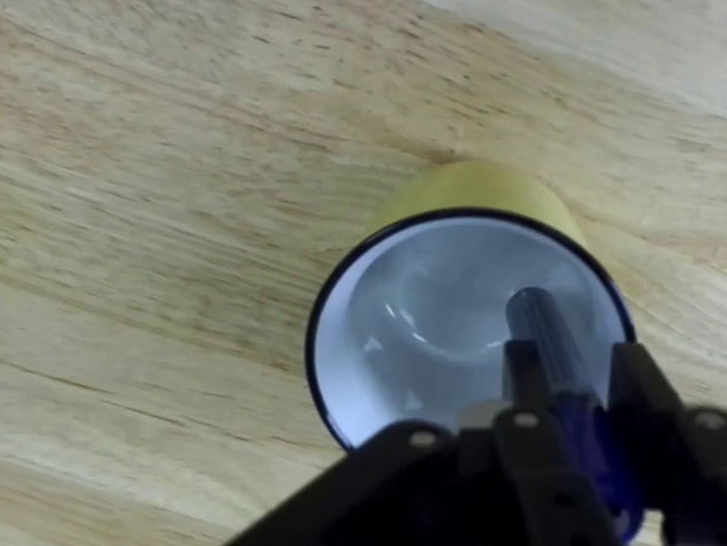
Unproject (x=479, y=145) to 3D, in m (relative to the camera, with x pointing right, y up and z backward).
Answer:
(0.043, 0.047, -0.267)

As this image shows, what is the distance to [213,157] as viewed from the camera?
0.285 meters

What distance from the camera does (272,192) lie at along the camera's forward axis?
0.287 metres

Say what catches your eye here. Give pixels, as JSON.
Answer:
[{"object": "blue pen", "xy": [582, 419]}]

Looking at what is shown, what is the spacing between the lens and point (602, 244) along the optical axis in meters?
0.274

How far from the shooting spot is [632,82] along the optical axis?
250mm

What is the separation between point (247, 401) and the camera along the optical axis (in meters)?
0.326

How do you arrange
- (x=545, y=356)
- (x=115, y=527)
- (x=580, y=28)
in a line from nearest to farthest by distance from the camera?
(x=545, y=356) → (x=580, y=28) → (x=115, y=527)

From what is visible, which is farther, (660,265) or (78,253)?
(78,253)

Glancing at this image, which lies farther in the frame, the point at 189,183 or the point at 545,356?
the point at 189,183

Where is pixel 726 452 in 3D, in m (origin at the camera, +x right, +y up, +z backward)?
(0.059, -0.029, -0.110)

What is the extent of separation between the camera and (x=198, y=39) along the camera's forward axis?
270mm

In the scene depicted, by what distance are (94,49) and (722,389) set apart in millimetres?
278

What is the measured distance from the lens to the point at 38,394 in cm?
34.1

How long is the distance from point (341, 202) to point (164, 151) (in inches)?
2.72

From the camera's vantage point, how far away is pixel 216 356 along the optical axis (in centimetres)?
31.9

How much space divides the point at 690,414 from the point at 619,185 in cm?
15.6

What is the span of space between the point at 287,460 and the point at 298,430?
0.058 feet
